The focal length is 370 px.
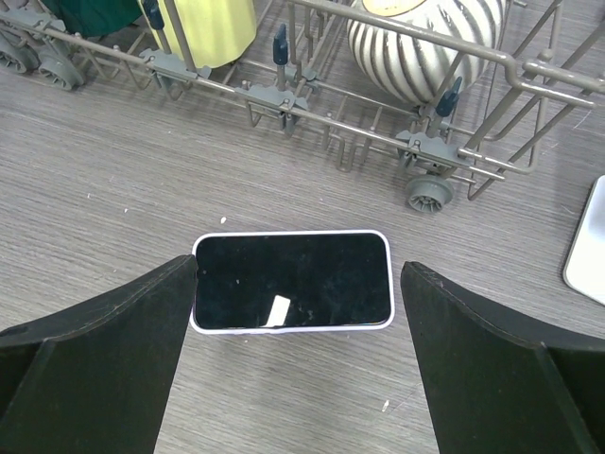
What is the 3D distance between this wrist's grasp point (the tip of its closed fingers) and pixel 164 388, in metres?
0.06

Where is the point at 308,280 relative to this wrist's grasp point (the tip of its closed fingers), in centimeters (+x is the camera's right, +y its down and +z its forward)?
(0.6, 2.2, 12.6)

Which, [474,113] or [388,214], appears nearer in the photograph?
[388,214]

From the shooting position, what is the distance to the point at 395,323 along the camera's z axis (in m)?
0.28

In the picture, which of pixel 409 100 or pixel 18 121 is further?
pixel 18 121

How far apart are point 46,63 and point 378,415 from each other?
0.38m

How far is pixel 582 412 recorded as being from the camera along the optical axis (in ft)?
0.19

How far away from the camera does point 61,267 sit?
0.28m

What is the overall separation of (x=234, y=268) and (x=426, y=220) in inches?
6.27

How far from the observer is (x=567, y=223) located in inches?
12.09

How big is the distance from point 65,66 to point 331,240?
26.5 centimetres

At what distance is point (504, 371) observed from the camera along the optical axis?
0.07m

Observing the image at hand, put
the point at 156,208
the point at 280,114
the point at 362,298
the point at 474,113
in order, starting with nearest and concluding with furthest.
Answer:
the point at 280,114, the point at 362,298, the point at 156,208, the point at 474,113

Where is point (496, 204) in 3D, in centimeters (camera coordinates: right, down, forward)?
(16.3, -1.8, 31.0)

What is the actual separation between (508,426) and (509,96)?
152 millimetres

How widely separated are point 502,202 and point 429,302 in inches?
9.33

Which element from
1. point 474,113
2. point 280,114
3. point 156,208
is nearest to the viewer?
point 280,114

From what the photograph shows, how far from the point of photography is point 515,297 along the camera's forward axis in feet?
0.94

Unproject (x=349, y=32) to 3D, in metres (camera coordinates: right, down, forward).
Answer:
(0.031, -0.133, 0.253)

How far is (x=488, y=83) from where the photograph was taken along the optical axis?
1.135ft

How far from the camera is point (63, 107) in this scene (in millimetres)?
326

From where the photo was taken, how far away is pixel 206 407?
0.26 metres

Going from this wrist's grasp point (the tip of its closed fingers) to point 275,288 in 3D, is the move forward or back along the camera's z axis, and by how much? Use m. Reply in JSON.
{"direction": "forward", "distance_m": 0.124}

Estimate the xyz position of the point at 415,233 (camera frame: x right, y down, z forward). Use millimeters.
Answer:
(91, 5, 301)

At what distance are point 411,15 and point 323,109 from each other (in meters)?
0.13

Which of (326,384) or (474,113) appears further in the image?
(474,113)

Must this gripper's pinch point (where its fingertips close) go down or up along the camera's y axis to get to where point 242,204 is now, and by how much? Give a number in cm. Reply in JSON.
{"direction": "up", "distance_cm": 3.6}
